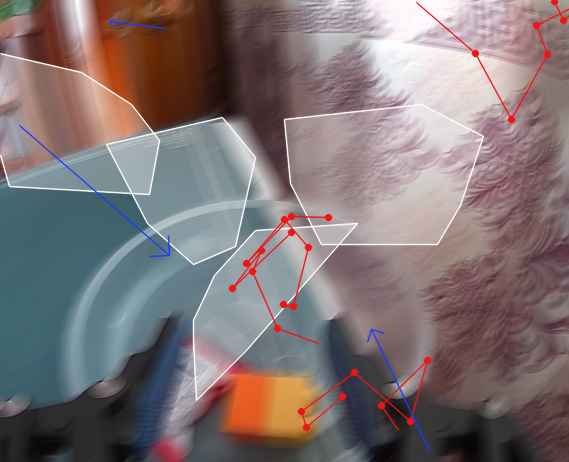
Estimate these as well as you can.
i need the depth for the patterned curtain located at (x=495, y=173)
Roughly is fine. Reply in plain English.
Roughly 249 mm from the viewpoint.

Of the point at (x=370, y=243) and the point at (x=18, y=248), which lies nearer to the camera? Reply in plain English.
the point at (x=370, y=243)

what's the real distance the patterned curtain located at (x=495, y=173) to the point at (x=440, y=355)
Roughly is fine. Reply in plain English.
approx 255 mm

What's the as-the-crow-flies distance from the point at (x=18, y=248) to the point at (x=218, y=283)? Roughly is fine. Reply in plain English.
~262 mm

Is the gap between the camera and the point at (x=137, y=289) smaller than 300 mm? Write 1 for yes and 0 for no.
1

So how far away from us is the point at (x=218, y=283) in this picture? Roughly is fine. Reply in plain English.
Estimated at 251 mm.

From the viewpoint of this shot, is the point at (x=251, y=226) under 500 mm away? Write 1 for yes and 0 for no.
1

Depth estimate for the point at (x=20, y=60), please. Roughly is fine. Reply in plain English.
Depth: 837 mm.

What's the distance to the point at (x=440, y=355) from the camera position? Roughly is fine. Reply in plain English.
It's about 387 mm away.

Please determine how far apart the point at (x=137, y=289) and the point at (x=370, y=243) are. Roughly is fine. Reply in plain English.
Estimated: 177 mm.

